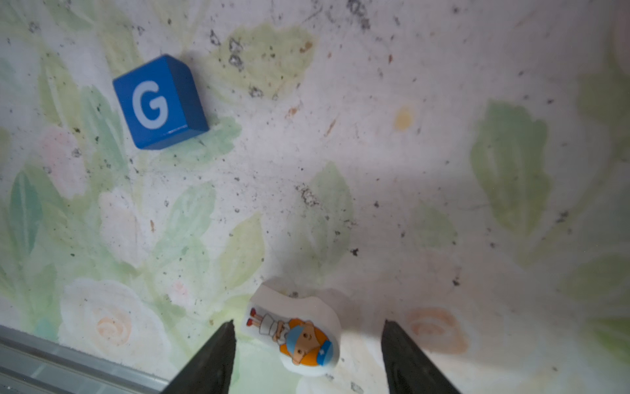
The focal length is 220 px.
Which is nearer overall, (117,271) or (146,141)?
(146,141)

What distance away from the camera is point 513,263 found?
0.096m

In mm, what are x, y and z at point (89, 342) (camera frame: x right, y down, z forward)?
(-156, 88, 156)

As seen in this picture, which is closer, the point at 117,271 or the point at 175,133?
the point at 175,133

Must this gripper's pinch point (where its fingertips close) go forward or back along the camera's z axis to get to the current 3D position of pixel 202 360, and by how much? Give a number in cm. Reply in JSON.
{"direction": "back", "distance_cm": 2.3}

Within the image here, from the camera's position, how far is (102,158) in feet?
0.405

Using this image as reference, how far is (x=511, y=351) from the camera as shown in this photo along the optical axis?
0.104 meters

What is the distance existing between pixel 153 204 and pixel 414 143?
0.137 meters

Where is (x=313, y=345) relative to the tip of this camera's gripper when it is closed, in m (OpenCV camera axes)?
(0.003, 0.010, 0.010)

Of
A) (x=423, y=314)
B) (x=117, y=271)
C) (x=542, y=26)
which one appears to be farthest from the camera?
(x=117, y=271)

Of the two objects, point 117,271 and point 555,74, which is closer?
point 555,74

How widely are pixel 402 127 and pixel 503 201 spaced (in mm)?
51

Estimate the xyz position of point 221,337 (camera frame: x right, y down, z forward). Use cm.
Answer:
(-3.3, 4.5, 8.2)

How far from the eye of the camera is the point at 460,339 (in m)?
0.107

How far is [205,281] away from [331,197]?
0.282 ft

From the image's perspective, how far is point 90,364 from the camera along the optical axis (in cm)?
16.1

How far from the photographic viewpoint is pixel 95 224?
5.26 inches

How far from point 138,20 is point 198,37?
0.103 feet

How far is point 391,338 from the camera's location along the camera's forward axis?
0.272ft

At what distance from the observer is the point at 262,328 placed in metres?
0.108

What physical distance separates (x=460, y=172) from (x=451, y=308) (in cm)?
6.0

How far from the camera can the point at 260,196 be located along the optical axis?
0.111 meters

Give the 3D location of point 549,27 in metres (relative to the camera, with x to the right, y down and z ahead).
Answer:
(0.086, -0.061, 0.079)

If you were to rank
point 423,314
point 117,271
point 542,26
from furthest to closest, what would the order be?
point 117,271
point 423,314
point 542,26

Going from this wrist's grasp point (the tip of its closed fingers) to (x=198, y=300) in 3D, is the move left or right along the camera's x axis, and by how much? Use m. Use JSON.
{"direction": "left", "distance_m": 0.065}

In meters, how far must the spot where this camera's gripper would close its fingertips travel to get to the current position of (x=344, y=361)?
0.043

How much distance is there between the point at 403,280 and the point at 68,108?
197 mm
